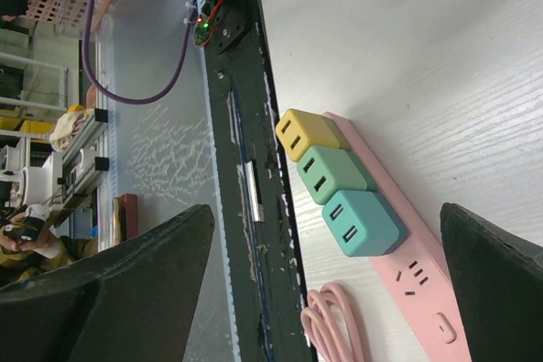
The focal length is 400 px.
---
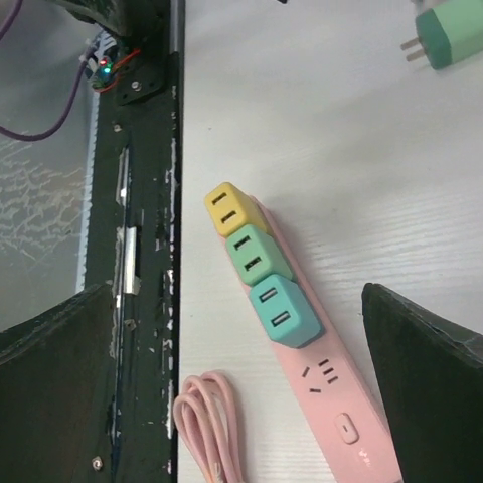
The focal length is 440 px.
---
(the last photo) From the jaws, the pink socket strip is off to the right as seen in the photo.
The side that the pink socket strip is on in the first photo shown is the right.
